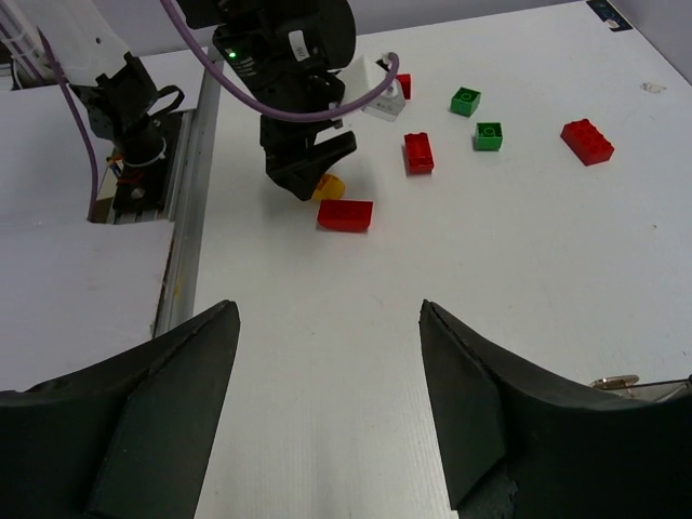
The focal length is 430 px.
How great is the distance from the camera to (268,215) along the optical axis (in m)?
0.55

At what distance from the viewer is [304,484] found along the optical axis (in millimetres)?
367

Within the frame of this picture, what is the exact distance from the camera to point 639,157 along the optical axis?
1.750 ft

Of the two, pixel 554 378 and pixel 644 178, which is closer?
pixel 554 378

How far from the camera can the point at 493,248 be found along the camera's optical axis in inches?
18.99

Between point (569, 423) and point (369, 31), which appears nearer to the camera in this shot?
point (569, 423)

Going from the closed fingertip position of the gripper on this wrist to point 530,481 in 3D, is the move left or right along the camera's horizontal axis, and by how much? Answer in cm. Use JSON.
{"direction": "right", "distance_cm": 3.5}

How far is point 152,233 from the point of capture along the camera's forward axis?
21.50 inches

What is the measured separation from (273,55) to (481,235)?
296 mm

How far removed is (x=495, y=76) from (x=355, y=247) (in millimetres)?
386

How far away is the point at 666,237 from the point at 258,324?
0.46 meters

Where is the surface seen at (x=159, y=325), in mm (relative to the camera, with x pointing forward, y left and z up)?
(471, 209, -67)

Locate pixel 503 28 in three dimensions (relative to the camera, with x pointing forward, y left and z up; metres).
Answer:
(0.731, -0.274, 0.414)

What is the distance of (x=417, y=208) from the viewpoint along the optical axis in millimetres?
525

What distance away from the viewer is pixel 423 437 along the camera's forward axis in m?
0.38

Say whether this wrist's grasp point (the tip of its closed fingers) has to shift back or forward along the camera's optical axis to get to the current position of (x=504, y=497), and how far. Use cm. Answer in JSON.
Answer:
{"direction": "back", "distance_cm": 7.5}

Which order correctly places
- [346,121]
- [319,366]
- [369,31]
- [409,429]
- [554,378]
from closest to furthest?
1. [554,378]
2. [409,429]
3. [319,366]
4. [346,121]
5. [369,31]

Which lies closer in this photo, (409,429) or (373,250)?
(409,429)

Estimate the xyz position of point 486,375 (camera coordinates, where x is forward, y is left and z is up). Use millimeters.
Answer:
(85, -28, -22)

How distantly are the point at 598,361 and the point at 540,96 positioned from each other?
1.341 ft

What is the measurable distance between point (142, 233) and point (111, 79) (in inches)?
7.27

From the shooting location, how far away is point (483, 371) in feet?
0.29

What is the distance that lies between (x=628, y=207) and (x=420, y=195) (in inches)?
9.60

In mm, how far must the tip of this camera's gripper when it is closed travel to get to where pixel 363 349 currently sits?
290

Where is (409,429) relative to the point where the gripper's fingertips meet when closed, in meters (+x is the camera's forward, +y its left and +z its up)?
(0.234, -0.063, -0.132)

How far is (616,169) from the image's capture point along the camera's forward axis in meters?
0.53

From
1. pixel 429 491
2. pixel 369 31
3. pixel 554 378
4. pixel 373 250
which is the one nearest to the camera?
pixel 554 378
